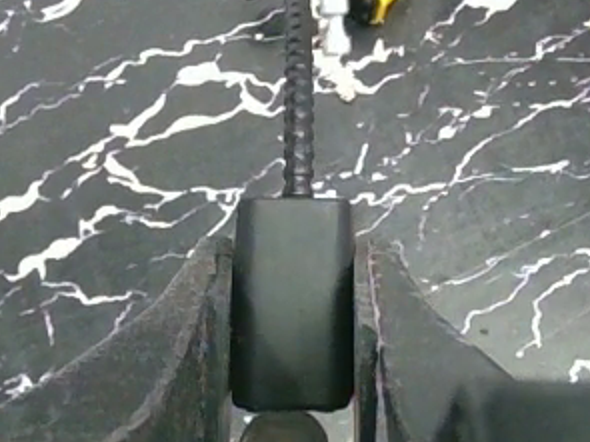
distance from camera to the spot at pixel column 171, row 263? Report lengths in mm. roughly 413 mm
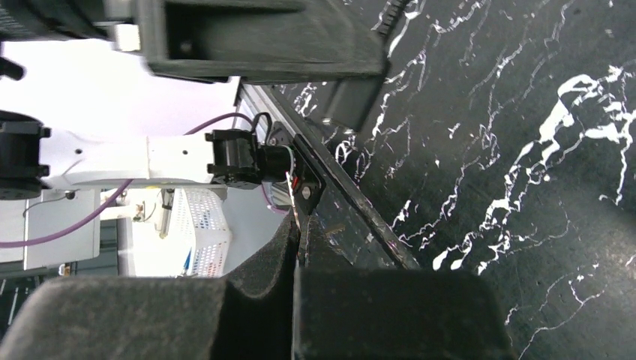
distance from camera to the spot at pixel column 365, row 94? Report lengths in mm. roughly 127 mm
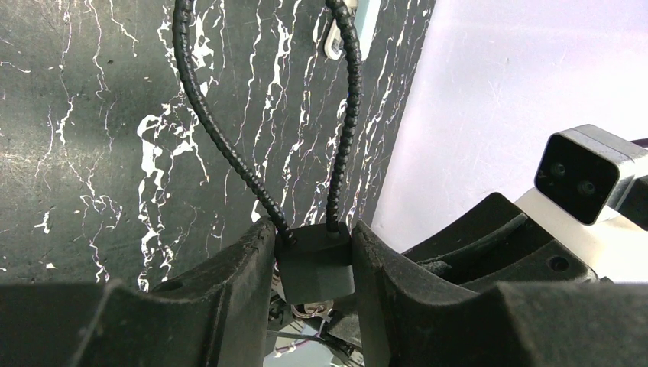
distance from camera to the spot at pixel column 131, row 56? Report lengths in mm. roughly 237 mm
